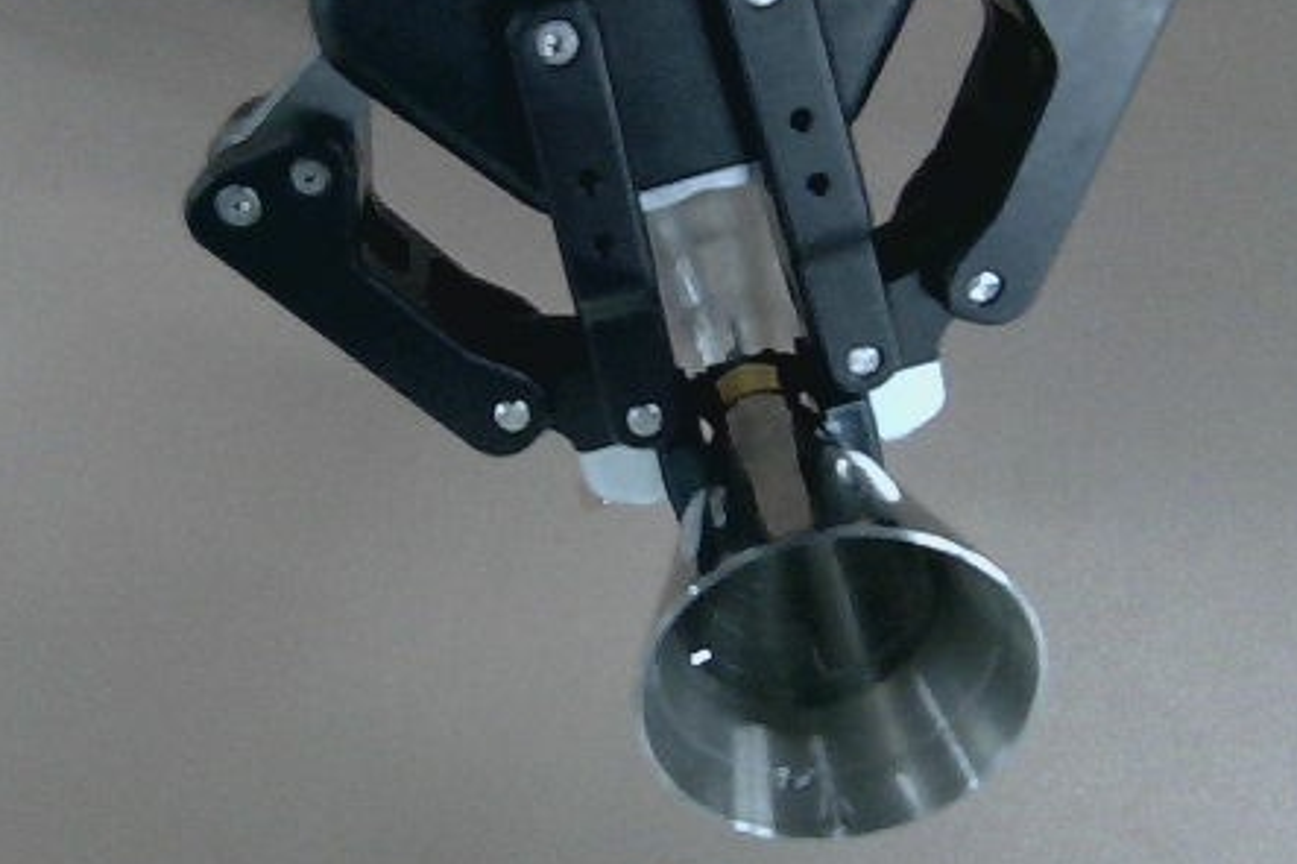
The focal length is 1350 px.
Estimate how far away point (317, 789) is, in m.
0.393
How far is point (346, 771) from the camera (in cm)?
39.3
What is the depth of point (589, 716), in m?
0.395
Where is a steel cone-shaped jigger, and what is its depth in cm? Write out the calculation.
Position in the image: (844, 675)
Edge pixels: (709, 807), (918, 506)
Apparent span = √((918 - 709)² + (807 - 506)²) = 366 px
Physical span ≈ 4.5 cm
Distance from the camera = focal length × physical span / apparent span = 1350 × 4.5 / 366 = 16.6 cm
